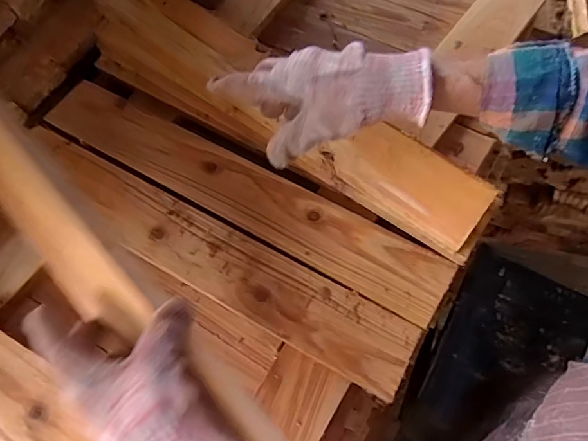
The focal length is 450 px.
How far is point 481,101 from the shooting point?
34.3 centimetres

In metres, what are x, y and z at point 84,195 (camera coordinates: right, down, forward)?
(-0.232, -0.028, 0.501)

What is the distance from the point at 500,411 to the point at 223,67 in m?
1.091

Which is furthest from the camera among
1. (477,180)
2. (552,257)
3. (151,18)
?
(552,257)

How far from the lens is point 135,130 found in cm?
53.2

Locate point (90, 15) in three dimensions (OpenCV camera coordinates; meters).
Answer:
(-0.265, -0.266, 0.588)

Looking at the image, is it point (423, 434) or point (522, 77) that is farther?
point (423, 434)

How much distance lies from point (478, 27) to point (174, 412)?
1.887 feet

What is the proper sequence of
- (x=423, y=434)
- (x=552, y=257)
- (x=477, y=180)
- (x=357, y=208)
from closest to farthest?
(x=477, y=180), (x=357, y=208), (x=423, y=434), (x=552, y=257)

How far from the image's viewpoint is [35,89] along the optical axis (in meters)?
0.551

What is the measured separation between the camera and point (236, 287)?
17.44 inches

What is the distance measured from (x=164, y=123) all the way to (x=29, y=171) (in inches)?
7.49

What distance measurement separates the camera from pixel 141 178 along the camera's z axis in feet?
1.665

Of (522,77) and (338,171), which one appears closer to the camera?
(522,77)

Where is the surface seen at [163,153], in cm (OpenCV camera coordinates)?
(-14.9, -7.6, 51.7)

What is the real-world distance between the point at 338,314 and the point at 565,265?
6.053 feet

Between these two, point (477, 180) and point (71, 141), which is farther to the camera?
point (71, 141)

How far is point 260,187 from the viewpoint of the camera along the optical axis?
1.603 feet

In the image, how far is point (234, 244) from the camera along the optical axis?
46.5cm

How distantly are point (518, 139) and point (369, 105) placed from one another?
12.7cm

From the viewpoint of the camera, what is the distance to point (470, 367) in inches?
47.09

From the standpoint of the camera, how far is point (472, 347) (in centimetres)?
122.7

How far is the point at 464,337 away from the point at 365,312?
0.935 metres
